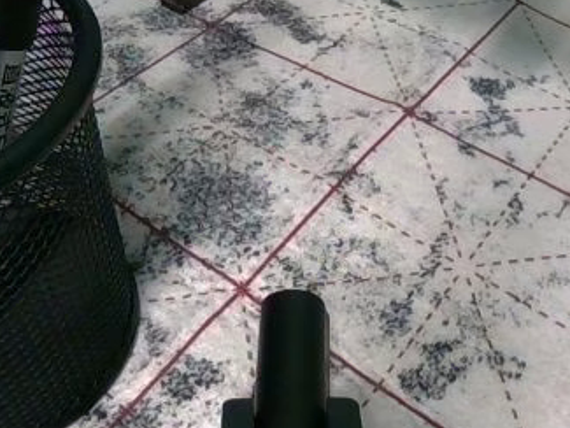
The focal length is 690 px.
What is the depth value of the spot at (430,427) (centimeters)? Return JSON.
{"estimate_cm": 18.8}

What is the depth value of the spot at (523,337) (centimeters)? Return JSON.
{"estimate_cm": 20.7}

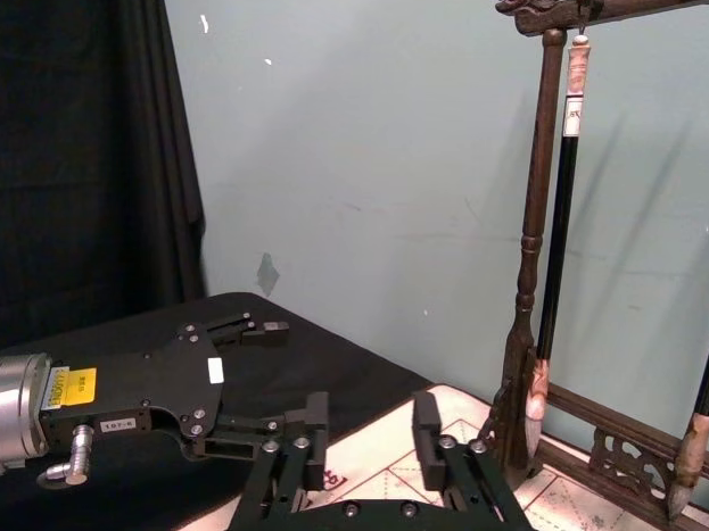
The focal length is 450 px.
What is the depth value of the spot at (331,303) (centimeters)? Return JSON.
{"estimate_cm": 64.1}

What is the depth value of the spot at (172,185) (centimeters)? Return JSON.
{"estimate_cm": 87.2}

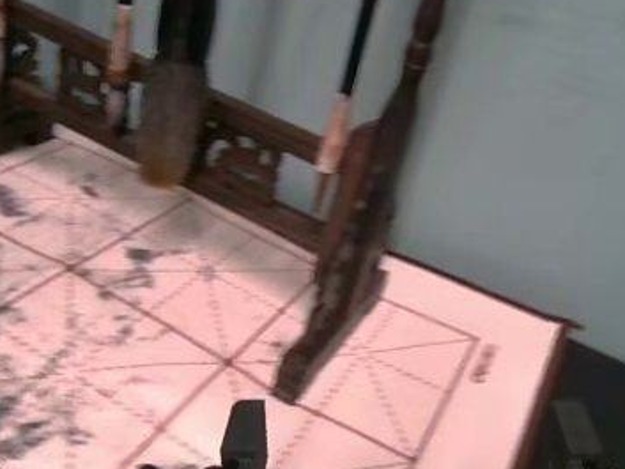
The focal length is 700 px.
What is the depth value of the spot at (542,411) (centimeters)? Return JSON.
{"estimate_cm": 34.7}

What is the depth value of the spot at (487,232) (centimeters)? Return JSON.
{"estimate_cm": 42.5}

